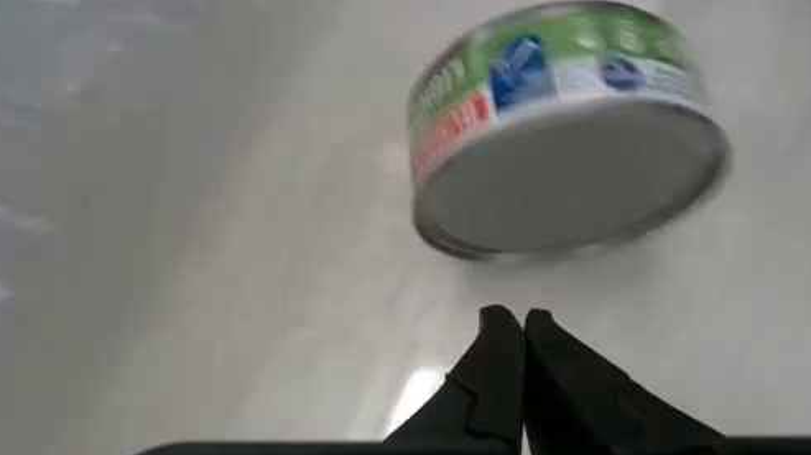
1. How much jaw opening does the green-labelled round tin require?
7.4 centimetres
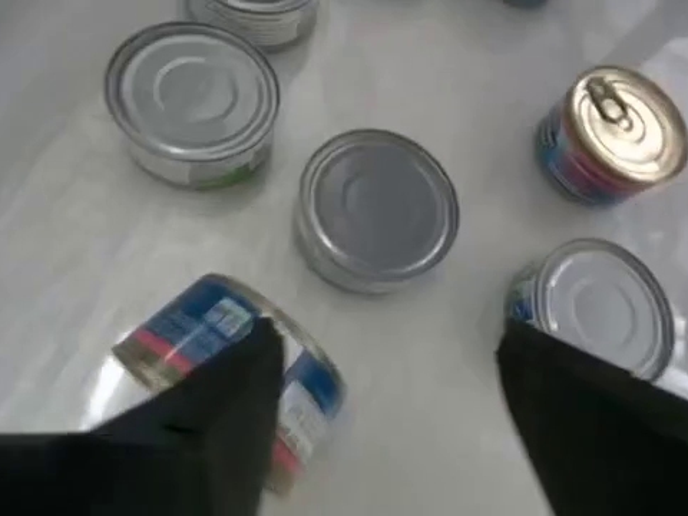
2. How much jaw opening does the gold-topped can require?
7.6 centimetres
